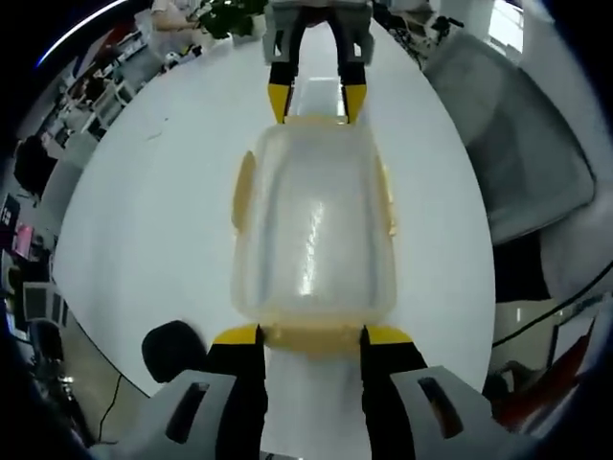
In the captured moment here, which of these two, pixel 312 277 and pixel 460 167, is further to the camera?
pixel 460 167

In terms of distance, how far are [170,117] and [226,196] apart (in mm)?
342

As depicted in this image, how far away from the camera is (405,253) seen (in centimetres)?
18.4

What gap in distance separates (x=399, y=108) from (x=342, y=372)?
1.191 feet

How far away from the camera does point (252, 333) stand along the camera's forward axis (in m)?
0.09

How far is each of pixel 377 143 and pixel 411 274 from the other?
0.17 metres

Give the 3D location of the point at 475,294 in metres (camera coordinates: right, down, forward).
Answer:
(0.176, 0.069, 0.158)

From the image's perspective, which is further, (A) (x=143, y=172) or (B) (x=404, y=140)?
(A) (x=143, y=172)

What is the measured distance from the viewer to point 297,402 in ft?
0.46

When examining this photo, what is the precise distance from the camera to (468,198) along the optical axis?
198 millimetres

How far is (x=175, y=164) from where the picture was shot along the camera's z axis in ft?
0.87

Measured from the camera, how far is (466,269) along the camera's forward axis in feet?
0.56

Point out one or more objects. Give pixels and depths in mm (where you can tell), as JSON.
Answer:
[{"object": "yellow end latch", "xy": [311, 336], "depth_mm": 112}, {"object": "clear plastic food container", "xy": [314, 230]}, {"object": "round white table", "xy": [144, 201], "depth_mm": 246}]

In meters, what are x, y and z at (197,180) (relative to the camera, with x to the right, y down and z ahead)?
(-0.157, -0.069, 0.243)

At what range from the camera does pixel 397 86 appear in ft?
0.96

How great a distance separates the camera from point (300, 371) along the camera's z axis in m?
0.15

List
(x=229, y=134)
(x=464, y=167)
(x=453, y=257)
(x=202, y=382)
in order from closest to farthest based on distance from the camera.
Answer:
(x=202, y=382) → (x=453, y=257) → (x=464, y=167) → (x=229, y=134)

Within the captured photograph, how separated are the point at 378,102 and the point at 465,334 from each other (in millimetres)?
347
